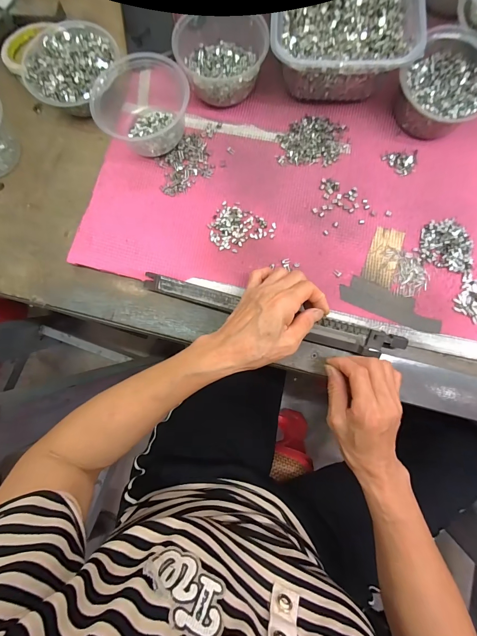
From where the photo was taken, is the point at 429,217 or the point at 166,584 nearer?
the point at 166,584

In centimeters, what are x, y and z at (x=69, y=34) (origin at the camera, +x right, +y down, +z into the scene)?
(-21.8, -36.6, 39.7)

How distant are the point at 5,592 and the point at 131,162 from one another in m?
0.428

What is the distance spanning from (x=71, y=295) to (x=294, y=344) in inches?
11.30

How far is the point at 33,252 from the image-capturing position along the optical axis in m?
0.397

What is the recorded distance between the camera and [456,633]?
28.4 centimetres

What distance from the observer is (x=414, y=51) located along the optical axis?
0.342m

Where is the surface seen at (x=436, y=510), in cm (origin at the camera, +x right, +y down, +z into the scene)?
(32.8, 31.8, 50.9)

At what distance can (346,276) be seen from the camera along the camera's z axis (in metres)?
0.376

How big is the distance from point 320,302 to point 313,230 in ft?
0.354

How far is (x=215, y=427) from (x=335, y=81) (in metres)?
0.554

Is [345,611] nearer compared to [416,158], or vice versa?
[345,611]

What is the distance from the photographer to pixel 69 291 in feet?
1.284

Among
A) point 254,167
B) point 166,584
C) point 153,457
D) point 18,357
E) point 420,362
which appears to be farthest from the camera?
point 18,357

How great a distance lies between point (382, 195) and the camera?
0.390 metres

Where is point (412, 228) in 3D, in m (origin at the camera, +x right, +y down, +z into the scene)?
(0.216, -0.111, 0.382)

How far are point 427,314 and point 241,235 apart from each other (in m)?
0.242

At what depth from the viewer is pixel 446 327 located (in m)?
0.360

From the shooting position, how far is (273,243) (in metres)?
0.385

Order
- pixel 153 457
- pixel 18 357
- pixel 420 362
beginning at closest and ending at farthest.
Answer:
pixel 420 362
pixel 153 457
pixel 18 357

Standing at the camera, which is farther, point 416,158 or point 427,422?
point 427,422

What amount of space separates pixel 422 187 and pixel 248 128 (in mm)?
239

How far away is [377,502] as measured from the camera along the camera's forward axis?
308 mm
